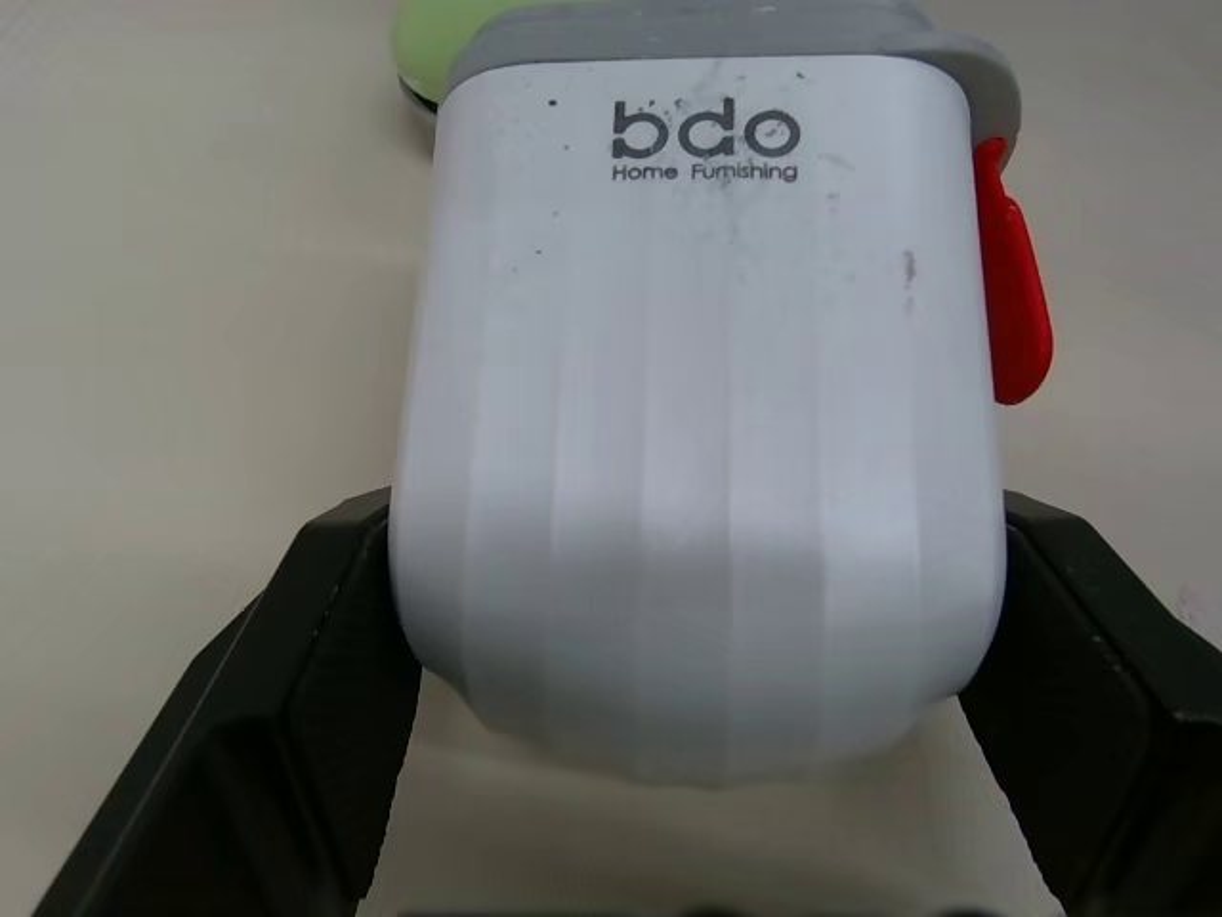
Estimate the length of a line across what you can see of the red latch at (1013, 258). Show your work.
Actual size ≈ 3.0 cm
Opposite edges: (1002, 141), (1027, 395)
Size in the image = sqrt((1027 - 1002)^2 + (395 - 141)^2) = 255 px
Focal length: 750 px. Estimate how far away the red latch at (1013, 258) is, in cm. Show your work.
Depth = focal length * actual size / size in the image = 750 * 3.0 / 255 = 8.8 cm
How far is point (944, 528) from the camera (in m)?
0.07
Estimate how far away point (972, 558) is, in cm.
6.6
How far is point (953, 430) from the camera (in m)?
0.07
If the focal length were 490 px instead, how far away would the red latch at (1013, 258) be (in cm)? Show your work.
Depth = focal length * actual size / size in the image = 490 * 3.0 / 255 = 5.8 cm
